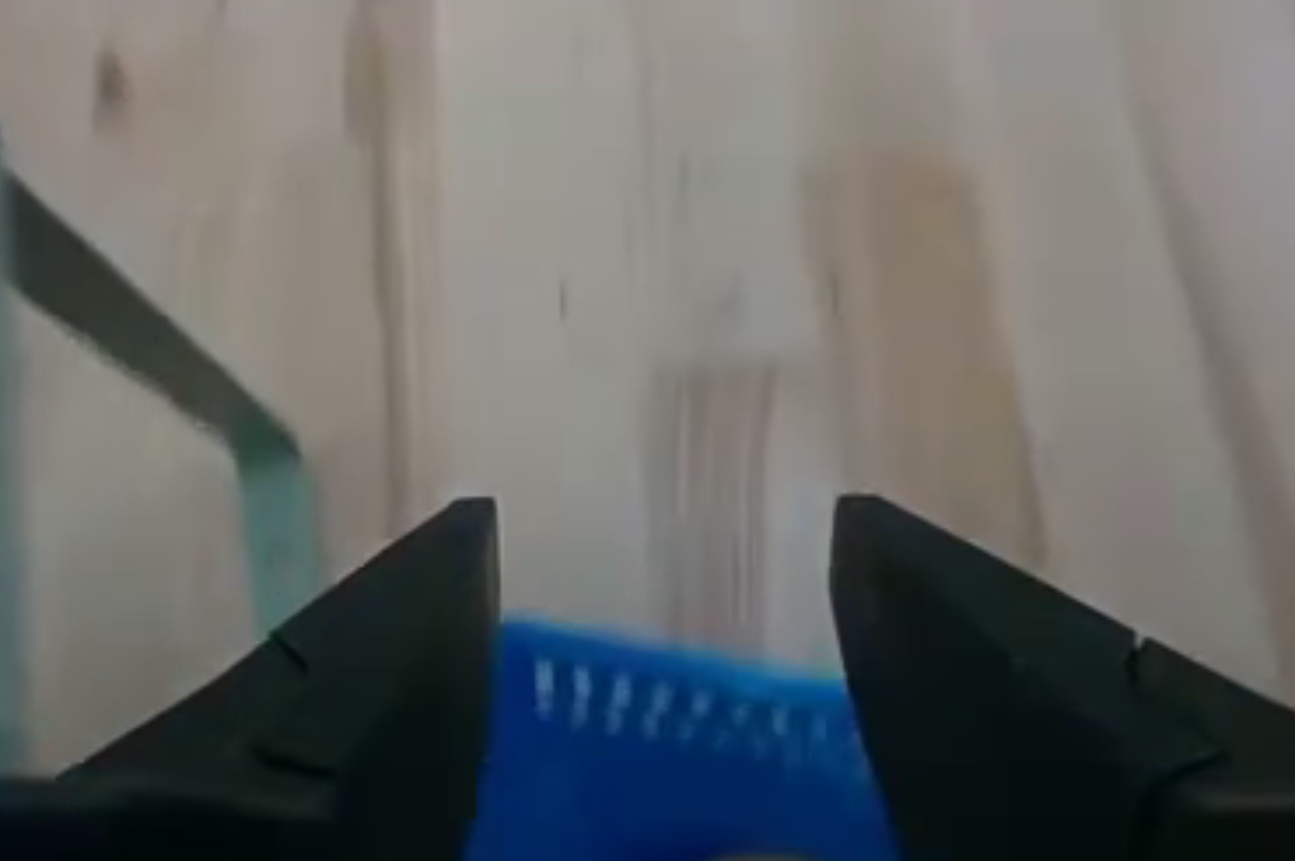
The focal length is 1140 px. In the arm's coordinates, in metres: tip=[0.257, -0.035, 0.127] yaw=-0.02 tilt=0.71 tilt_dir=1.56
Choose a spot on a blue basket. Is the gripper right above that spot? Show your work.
Blue basket: at (673, 764)
Where the gripper would land: (635, 640)
Gap right in the image ≈ 0.008 m
Gap up in the image ≈ -0.021 m
Image right, in the arm's axes = (cos(yaw), sin(yaw)) = (cos(-0.02), sin(-0.02)) = (1.000, -0.020)
Image up, in the arm's axes = (-sin(yaw), cos(yaw)) = (0.020, 1.000)
Move = gap right × image right + gap up × image up = 0.008 × (1.000, -0.020) + (-0.021) × (0.020, 1.000) = (0.008, -0.021) m
Goal = tip + move = (0.257, -0.035) + (0.008, -0.021) = (0.265, -0.056) m
Length of the move = √(0.008² + (-0.021)²) = 0.022 m
Lined up (within 0.02 m)? 0.022 ≥ 0.02, so no
